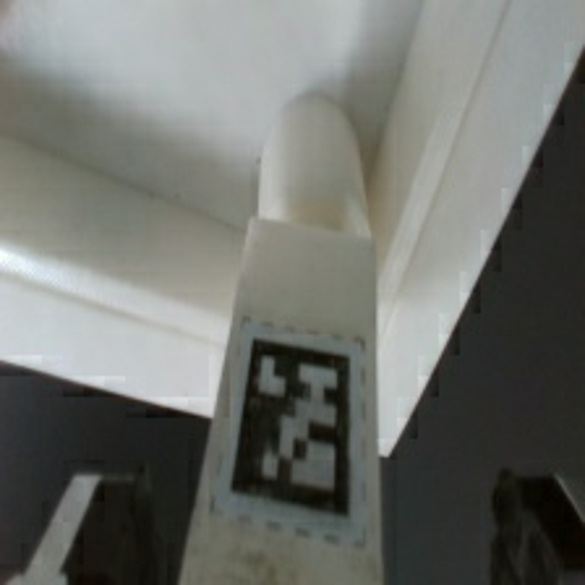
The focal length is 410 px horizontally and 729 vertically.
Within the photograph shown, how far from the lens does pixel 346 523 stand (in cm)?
6.8

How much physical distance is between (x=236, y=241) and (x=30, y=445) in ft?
0.401

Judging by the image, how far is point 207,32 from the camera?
0.115m

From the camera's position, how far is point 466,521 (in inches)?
9.07

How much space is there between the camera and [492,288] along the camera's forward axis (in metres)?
0.161

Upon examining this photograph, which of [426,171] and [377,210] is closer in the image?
[426,171]

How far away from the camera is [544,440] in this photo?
0.663 feet

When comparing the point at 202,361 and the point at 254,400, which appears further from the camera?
the point at 202,361

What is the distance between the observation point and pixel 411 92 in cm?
11.4

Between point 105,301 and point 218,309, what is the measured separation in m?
0.031

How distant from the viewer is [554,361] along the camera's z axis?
0.590ft

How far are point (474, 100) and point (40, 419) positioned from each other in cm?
18.3

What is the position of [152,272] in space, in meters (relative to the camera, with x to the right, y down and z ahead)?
(-0.042, -0.002, 0.120)

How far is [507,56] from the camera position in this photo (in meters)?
0.093

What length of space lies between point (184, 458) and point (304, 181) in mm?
120

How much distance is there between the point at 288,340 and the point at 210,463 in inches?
0.84

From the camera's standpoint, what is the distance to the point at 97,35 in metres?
0.114

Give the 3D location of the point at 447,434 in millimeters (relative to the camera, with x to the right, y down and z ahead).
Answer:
(72, 40, 198)

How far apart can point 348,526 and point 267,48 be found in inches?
3.13

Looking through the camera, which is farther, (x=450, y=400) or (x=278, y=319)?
(x=450, y=400)

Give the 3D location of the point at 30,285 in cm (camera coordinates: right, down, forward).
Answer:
(-7.5, 0.0, 11.6)

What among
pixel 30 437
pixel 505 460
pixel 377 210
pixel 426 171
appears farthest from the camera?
pixel 505 460

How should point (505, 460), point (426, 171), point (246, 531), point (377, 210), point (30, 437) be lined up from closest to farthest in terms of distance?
point (246, 531) < point (426, 171) < point (377, 210) < point (30, 437) < point (505, 460)
